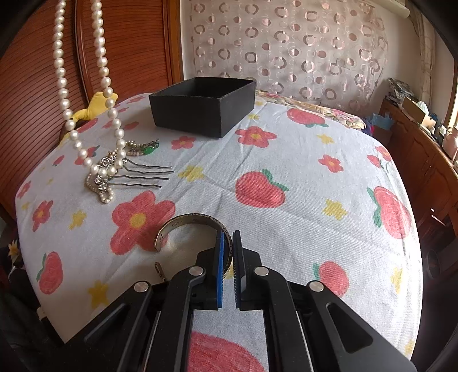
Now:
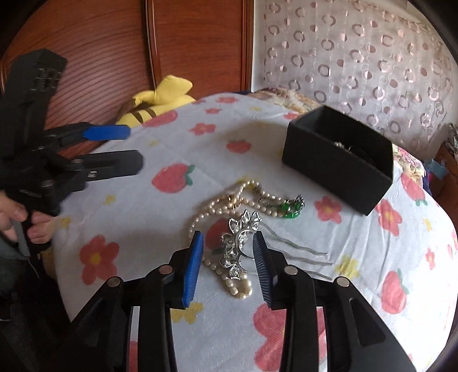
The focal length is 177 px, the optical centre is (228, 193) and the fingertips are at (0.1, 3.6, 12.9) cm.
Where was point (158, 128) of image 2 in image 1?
[83, 132]
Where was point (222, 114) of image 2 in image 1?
[128, 110]
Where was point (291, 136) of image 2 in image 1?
[153, 103]
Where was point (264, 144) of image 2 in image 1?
[148, 119]
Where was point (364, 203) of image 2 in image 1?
[212, 127]
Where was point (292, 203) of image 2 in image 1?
[150, 144]
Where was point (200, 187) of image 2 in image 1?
[99, 155]
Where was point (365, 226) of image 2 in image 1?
[219, 145]
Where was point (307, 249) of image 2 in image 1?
[156, 166]
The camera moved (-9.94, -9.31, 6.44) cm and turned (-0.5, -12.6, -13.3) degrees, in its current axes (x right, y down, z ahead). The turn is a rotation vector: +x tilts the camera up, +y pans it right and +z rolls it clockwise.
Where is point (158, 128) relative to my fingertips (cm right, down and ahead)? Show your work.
Match in image 1: (83, 132)
Lens distortion: too large to triangulate
Depth ≈ 28.8 cm
Right of the camera ≈ -12.6 cm
Down from the camera ≈ -11.8 cm
Offset = (right, down, depth) - fingertips = (-12.6, -11.8, 28.8) - (0.1, 3.6, 12.9) = (-12.7, -15.4, 15.9) cm
Between the fingers? no
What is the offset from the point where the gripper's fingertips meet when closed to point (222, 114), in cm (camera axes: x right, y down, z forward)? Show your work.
Match in image 1: (128, 110)
Lens distortion: too large to triangulate
Depth ≈ 31.6 cm
Right of the camera ≈ -1.1 cm
Down from the camera ≈ -15.1 cm
Offset = (right, down, depth) - fingertips = (-1.1, -15.1, 31.6) - (0.1, 3.6, 12.9) = (-1.2, -18.7, 18.7) cm
Between the fingers? no
